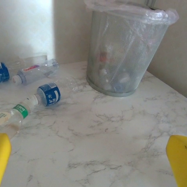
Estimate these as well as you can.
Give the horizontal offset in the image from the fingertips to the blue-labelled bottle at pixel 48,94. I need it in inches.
From here, 4.6 in left.
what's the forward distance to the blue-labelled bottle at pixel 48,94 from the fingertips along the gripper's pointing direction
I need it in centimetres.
Estimated 31.6 cm.
